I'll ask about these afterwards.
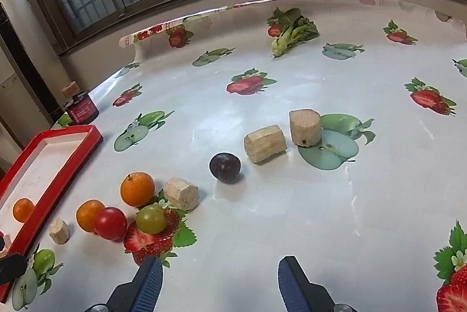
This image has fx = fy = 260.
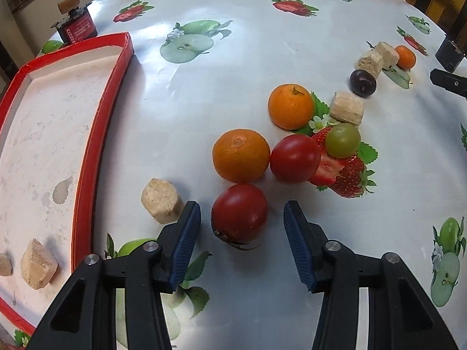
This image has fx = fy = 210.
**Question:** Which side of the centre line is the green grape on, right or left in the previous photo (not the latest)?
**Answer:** left

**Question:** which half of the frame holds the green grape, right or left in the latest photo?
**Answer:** right

